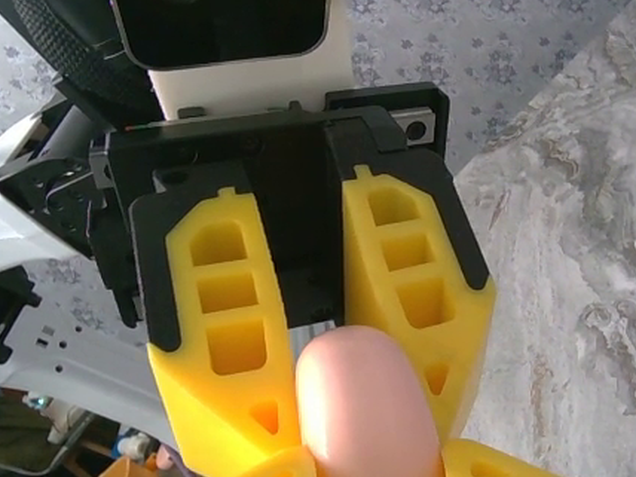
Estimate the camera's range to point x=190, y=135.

Maybe 141 millimeters.

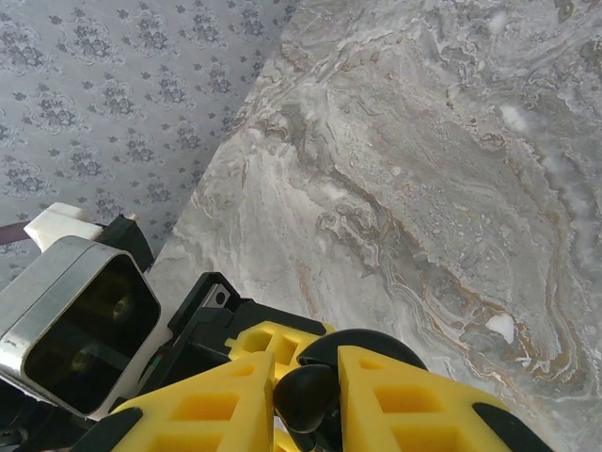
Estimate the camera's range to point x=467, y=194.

Maybe 328 millimeters.

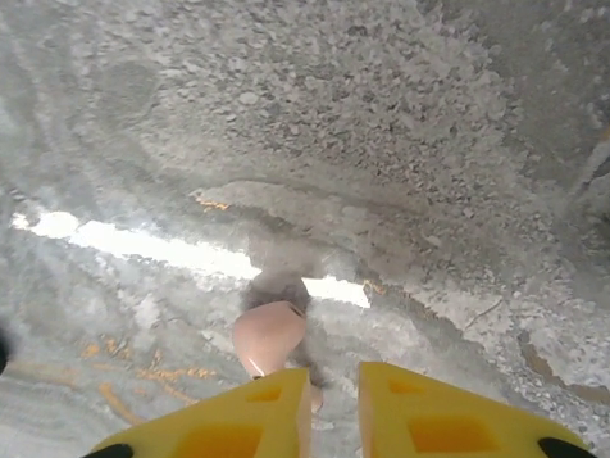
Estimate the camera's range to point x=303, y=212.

Maybe 106 millimeters.

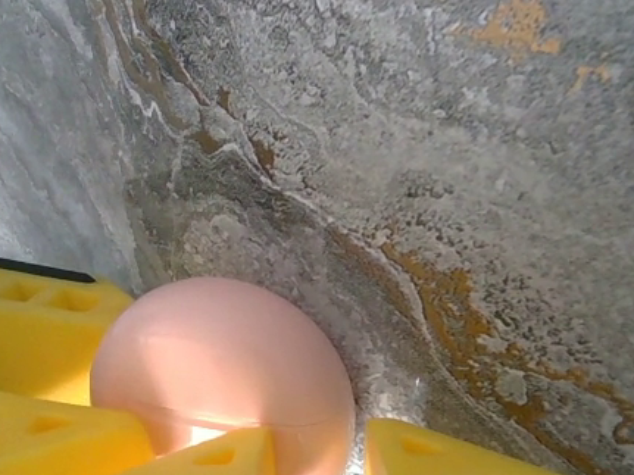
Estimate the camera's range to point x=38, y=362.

Maybe 119 millimeters.

